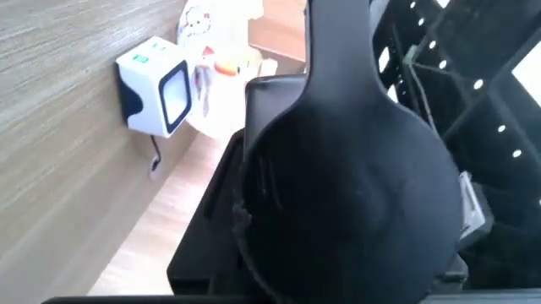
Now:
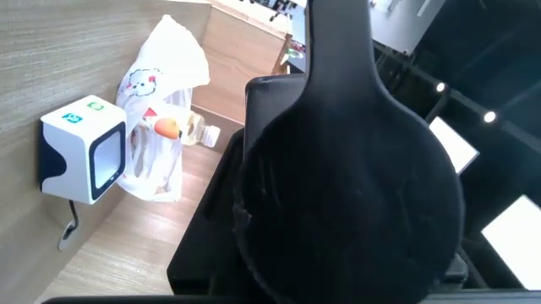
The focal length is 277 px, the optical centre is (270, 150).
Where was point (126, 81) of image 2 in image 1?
[183, 20]
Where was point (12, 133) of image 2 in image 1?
[97, 75]
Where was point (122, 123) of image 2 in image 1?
[184, 62]
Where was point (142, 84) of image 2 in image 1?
[198, 22]
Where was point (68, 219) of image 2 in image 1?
[152, 154]
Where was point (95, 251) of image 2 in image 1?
[178, 182]
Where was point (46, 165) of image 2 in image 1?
[127, 104]
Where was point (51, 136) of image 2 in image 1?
[126, 77]
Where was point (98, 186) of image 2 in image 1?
[171, 121]
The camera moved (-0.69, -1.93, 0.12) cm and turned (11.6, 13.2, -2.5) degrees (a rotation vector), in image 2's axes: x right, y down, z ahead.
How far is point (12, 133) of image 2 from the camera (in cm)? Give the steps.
Match in image 1: (97, 75)
Lens distortion: small
Corrected for the turn = (97, 75) rotated by (-11.6, -13.2, 2.5) degrees = (5, 114)
Shift in y = 114 - 133 = -19 px
Pixels from centre = 114 - 150 = -36 px
Depth = (focal length × move down - pixels from centre × move ahead) / shift = (277 × (-1.93) - (-36) × 0.12) / (-19) = (-534.61 - (-4.32)) / (-19) = -530.29 / (-19) = 27.9 cm
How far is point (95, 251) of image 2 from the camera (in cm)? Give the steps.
Match in image 1: (178, 182)
Lens distortion: small
Corrected for the turn = (178, 182) rotated by (-11.6, -13.2, 2.5) degrees = (90, 242)
Shift in y = 242 - 251 = -9 px, too small to triangulate
Depth ≈ 52.2 cm
